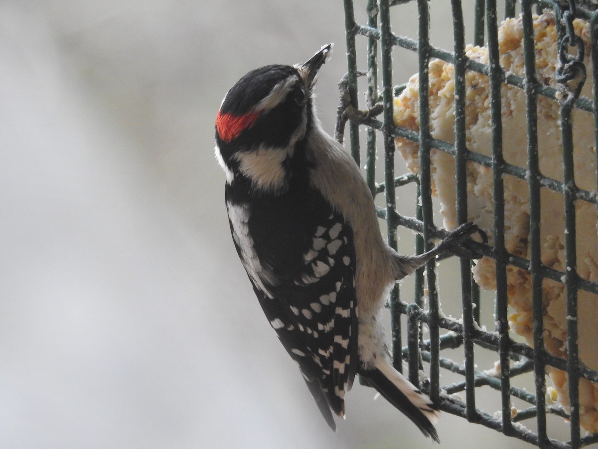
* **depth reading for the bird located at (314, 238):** 37.2 centimetres
